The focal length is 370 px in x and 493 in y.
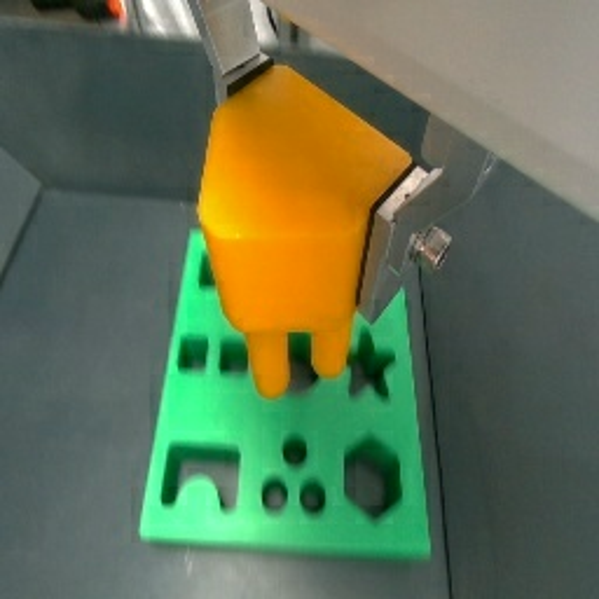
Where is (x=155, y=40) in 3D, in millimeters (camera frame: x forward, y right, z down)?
(375, -142, -201)

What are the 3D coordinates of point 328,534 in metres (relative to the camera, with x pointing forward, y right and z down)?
(0.287, 0.028, 0.139)

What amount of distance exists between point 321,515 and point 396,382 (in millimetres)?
114

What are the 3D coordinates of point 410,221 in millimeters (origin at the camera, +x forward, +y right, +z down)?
(113, 37, -18)

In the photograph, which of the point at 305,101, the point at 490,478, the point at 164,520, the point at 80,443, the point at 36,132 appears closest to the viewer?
the point at 305,101

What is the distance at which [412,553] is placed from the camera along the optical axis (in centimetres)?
28.4

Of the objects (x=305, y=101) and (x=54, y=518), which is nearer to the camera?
(x=305, y=101)

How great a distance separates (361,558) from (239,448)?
0.133m

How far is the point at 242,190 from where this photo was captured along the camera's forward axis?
0.398ft

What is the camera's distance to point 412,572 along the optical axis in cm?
32.2

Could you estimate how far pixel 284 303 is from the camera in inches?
5.18

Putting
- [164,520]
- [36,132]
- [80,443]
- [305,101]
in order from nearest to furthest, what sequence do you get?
[305,101] < [164,520] < [80,443] < [36,132]

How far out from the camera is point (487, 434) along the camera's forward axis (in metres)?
0.329

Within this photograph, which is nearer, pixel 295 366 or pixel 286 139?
pixel 286 139

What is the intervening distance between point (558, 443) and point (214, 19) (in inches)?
12.87

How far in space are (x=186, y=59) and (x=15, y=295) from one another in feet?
0.919

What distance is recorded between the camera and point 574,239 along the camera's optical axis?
321 mm

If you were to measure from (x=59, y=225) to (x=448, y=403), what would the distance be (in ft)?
1.586

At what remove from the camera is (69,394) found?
0.372 m

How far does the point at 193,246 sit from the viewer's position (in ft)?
1.284

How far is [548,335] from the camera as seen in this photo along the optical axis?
31.3cm

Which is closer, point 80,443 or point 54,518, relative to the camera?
point 54,518

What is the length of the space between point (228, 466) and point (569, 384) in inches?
11.78
